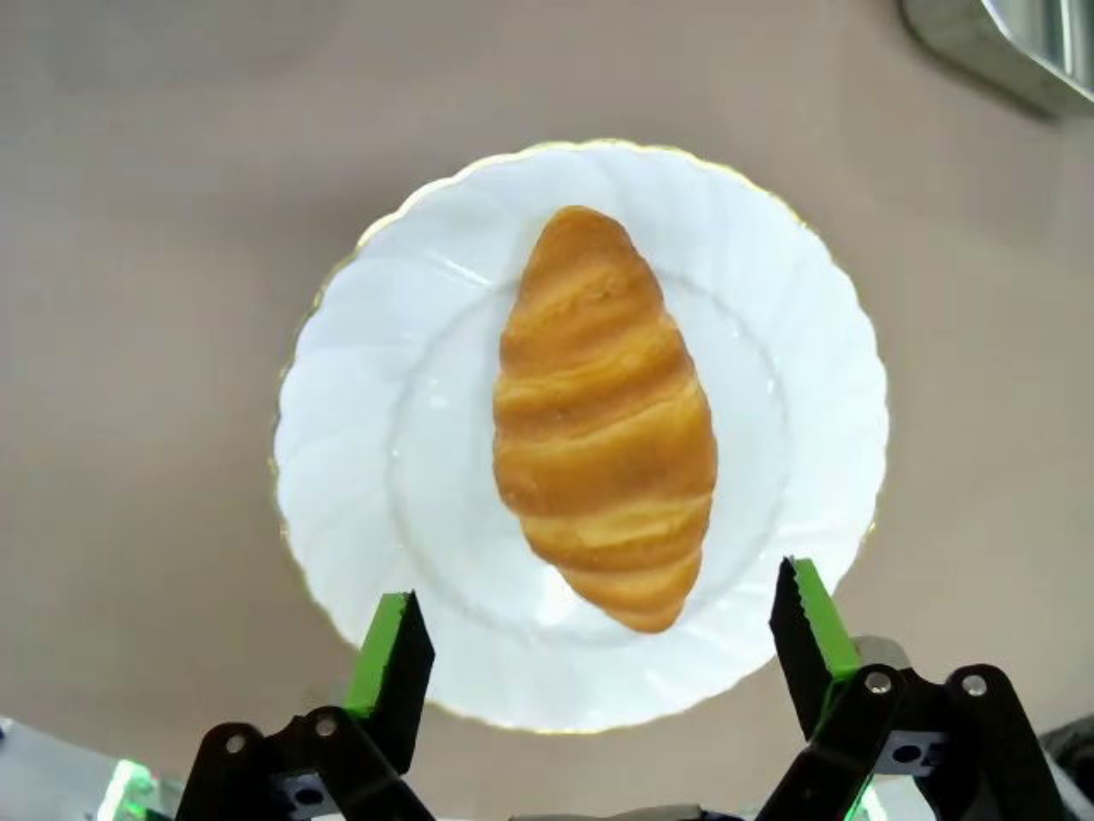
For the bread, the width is six centimetres.
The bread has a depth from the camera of seventeen centimetres.
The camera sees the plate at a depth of twenty-one centimetres.
